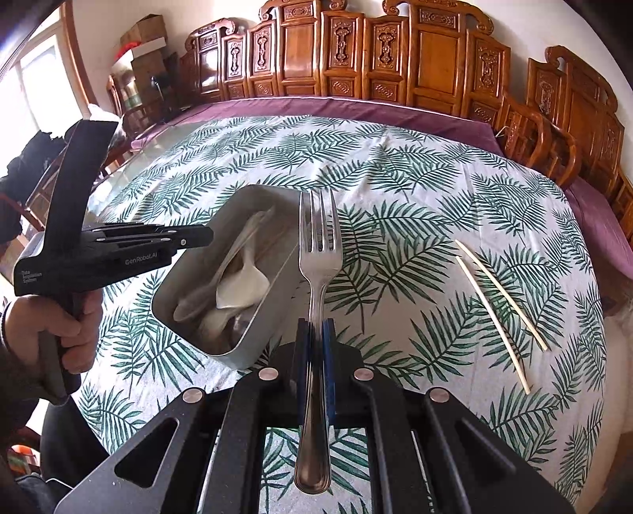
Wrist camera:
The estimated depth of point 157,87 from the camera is 106.3 cm.
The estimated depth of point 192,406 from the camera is 6.0 cm.
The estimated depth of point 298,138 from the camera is 48.6 cm.
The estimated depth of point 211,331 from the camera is 23.6 cm.
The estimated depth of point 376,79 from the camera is 87.9 cm.
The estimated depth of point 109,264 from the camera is 10.0 cm.
